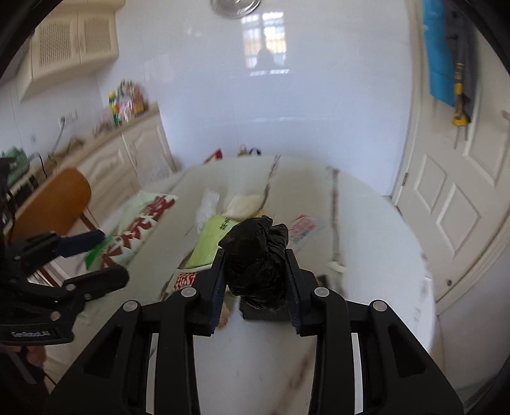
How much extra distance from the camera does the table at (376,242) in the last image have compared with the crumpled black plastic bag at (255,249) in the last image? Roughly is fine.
My estimate is 4 inches.
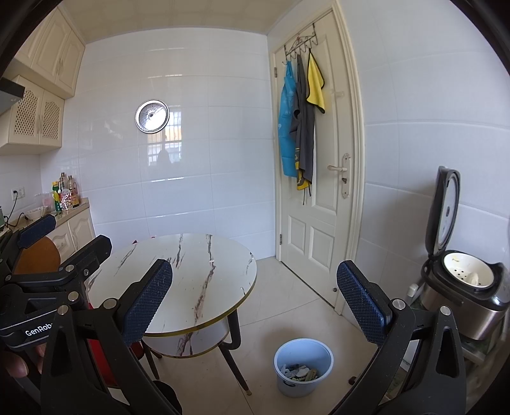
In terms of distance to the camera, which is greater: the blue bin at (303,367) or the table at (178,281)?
Farther: the blue bin
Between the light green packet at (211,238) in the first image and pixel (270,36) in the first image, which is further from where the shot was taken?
Pixel (270,36) in the first image is more distant.
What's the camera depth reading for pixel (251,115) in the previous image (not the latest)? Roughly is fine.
Looks like 39 inches.
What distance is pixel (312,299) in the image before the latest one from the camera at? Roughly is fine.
Depth: 3 inches.
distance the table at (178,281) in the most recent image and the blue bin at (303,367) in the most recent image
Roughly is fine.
It comes to 27 inches.
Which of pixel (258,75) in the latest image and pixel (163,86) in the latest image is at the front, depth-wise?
Looks like pixel (163,86) in the latest image.
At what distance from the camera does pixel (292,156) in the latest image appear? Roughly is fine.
Its depth is about 48 inches.
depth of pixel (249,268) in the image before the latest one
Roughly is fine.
Pixel (249,268) in the image before the latest one sits about 4 inches away.
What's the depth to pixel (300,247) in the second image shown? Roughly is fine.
It's roughly 55 inches from the lens.
